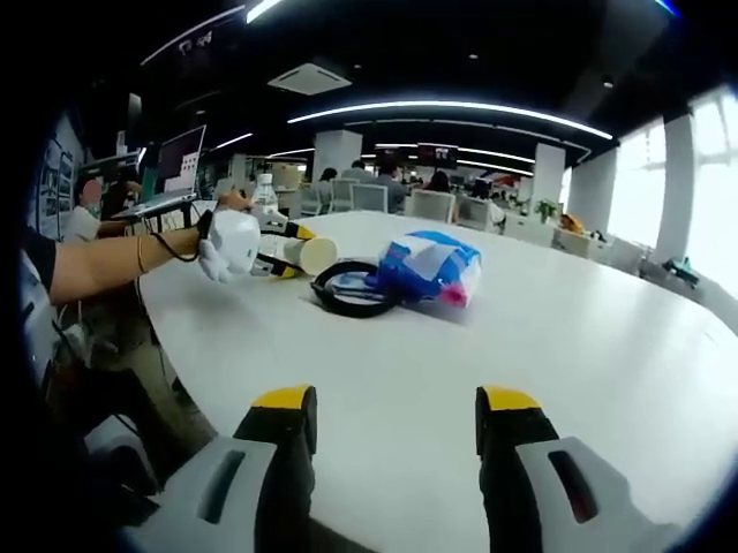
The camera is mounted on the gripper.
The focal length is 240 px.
State how much farther from the camera the surface at column 359, row 83 is than the surface at column 554, row 301. [inches]
Answer:
111.4 inches, approximately.
Has the surface at column 194, row 333 got more than 5 inches of space between it and the camera?
Answer:
yes
Estimate the camera's range to the surface at column 449, row 216. [inches]
Answer:
Close to 103.6 inches.
Between the surface at column 311, row 308 and the surface at column 194, row 333, how far is it? [inches]
Answer:
It comes to 6.4 inches.
Distance between the surface at column 449, row 216 and the surface at column 588, row 361 please
[inches]
Answer:
101.8 inches
Not the pixel distance, the real one: how far is the surface at column 554, row 301 from the surface at column 359, row 83? [inches]
Answer:
approx 182.4 inches
